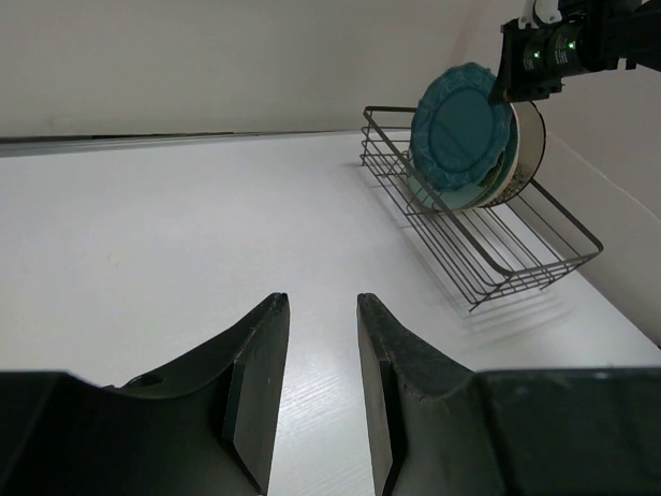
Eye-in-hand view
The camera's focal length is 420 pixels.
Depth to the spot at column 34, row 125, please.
around 0.624 metres
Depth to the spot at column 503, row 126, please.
around 0.641 metres
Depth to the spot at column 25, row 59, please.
around 0.563 metres
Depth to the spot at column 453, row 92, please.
around 0.702 metres
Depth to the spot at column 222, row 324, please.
around 0.494 metres
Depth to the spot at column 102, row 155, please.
around 0.641 metres
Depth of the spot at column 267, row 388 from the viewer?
around 0.112 metres
